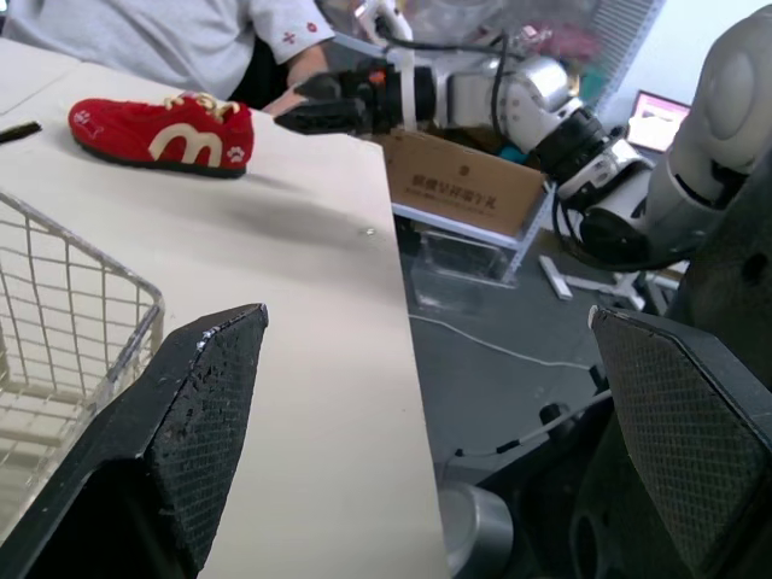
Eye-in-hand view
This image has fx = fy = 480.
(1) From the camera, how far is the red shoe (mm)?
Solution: ~445 mm
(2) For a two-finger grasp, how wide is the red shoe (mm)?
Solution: ~61 mm
